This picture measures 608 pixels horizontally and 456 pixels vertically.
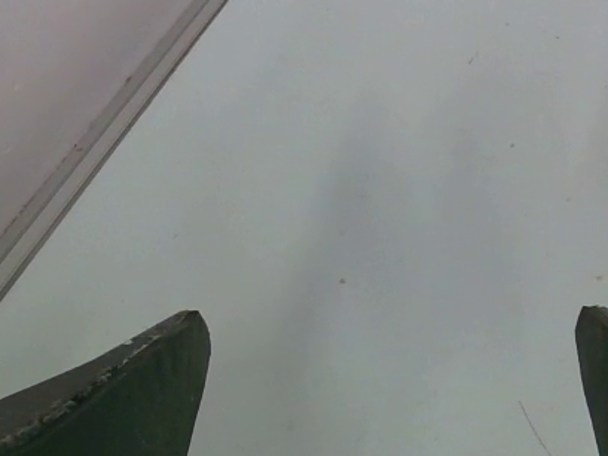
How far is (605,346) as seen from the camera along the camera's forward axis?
12.3 centimetres

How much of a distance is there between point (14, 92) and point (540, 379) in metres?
0.309

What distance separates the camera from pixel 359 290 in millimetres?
282

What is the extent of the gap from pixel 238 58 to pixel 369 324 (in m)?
0.200

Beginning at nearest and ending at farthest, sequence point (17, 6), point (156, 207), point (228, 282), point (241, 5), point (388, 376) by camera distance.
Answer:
1. point (388, 376)
2. point (228, 282)
3. point (156, 207)
4. point (17, 6)
5. point (241, 5)

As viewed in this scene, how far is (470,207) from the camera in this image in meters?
0.302

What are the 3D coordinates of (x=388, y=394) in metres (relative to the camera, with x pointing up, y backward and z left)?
(-0.066, -0.249, -0.034)

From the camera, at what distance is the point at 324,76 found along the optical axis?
0.375 metres

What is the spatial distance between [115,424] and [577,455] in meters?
0.183

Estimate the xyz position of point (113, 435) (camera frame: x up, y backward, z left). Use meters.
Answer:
(-0.033, -0.105, 0.030)

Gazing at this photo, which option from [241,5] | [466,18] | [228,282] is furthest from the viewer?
[241,5]

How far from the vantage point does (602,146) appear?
1.034ft

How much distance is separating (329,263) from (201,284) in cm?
5.8

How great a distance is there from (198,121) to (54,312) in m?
0.128

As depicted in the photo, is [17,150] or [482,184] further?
[17,150]

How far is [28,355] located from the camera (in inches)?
11.21

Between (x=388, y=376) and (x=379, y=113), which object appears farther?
(x=379, y=113)

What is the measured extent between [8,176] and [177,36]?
152 millimetres

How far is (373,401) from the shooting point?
24.8 centimetres

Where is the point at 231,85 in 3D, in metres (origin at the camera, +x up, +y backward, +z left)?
(0.082, -0.381, 0.040)

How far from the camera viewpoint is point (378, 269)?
0.287 meters

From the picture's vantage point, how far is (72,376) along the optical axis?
0.110m

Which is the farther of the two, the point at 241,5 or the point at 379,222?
the point at 241,5
